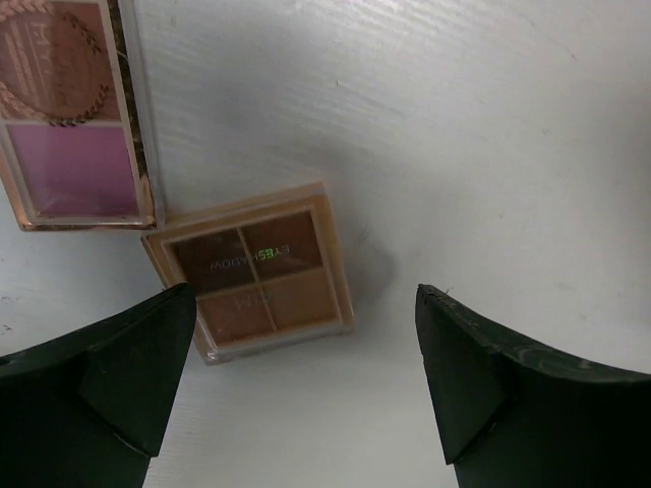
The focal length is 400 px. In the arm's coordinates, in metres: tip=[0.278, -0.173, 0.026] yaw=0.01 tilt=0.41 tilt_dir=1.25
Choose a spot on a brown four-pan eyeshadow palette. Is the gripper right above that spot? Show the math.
Brown four-pan eyeshadow palette: at (259, 273)
Where the gripper would land: (299, 271)
Offset right in the image ≈ -0.016 m
Offset up in the image ≈ 0.000 m
Image right, in the arm's axes = (cos(yaw), sin(yaw)) = (cos(0.01), sin(0.01)) = (1.000, 0.010)
Image up, in the arm's axes = (-sin(yaw), cos(yaw)) = (-0.010, 1.000)
Move = offset right × image right + offset up × image up = -0.016 × (1.000, 0.010) + 0.000 × (-0.010, 1.000) = (-0.016, 0.000) m
New position = tip + move = (0.278, -0.173) + (-0.016, 0.000) = (0.262, -0.173) m
Length of the move = √((-0.016)² + 0.000²) = 0.016 m
Lined up (within 0.02 m)? 0.016 < 0.02, so yes
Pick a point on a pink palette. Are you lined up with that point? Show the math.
Pink palette: at (71, 113)
Where the gripper would land: (299, 271)
Offset right in the image ≈ -0.070 m
Offset up in the image ≈ 0.064 m
Image right, in the arm's axes = (cos(yaw), sin(yaw)) = (cos(0.01), sin(0.01)) = (1.000, 0.010)
Image up, in the arm's axes = (-sin(yaw), cos(yaw)) = (-0.010, 1.000)
Move = offset right × image right + offset up × image up = -0.070 × (1.000, 0.010) + 0.064 × (-0.010, 1.000) = (-0.071, 0.063) m
New position = tip + move = (0.278, -0.173) + (-0.071, 0.063) = (0.207, -0.110) m
Length of the move = √((-0.071)² + 0.063²) = 0.095 m
Lined up (within 0.02 m)? 0.095 ≥ 0.02, so no
